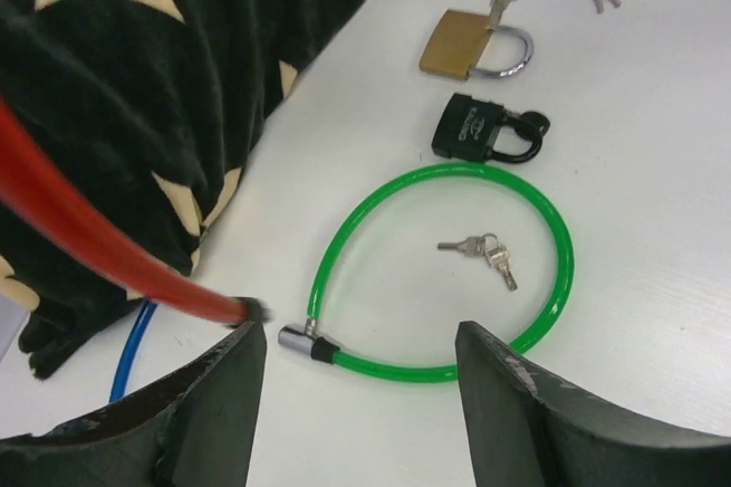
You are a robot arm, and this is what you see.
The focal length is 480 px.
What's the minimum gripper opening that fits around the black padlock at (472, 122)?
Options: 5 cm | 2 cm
5 cm
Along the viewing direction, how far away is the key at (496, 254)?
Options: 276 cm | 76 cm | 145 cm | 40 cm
40 cm
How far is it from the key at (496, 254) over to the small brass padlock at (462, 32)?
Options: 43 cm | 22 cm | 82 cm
22 cm
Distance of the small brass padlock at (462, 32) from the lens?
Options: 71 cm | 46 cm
46 cm
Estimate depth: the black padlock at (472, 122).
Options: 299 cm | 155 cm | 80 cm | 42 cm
42 cm
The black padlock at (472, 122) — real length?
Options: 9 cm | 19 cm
9 cm
